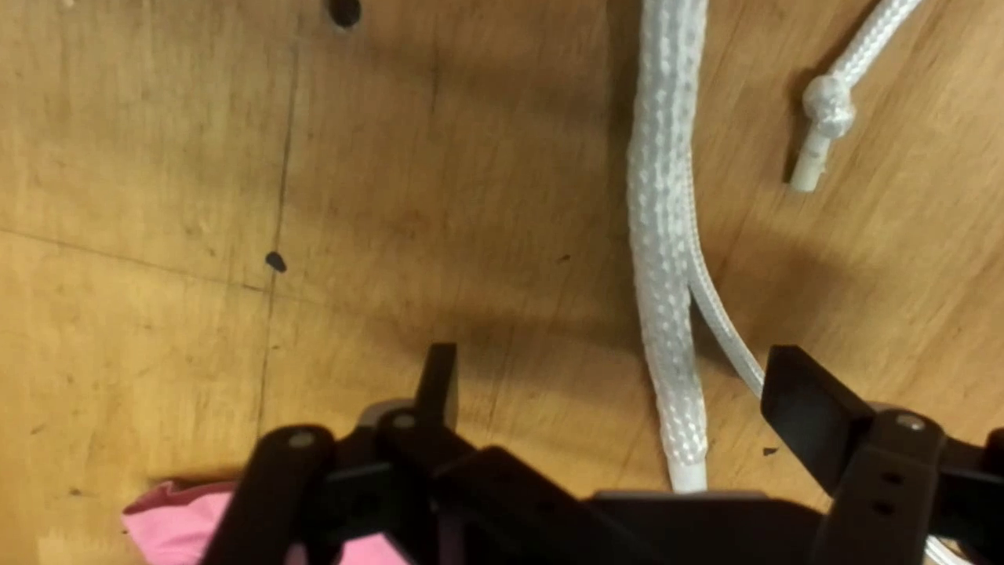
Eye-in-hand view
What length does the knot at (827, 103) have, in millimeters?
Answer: 16 millimeters
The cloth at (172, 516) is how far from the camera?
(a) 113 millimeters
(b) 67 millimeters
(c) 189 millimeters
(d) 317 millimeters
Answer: c
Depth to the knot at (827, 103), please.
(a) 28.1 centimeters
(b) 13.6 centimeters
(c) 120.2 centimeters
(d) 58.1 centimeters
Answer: b
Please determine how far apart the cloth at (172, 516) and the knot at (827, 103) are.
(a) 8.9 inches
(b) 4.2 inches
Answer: a
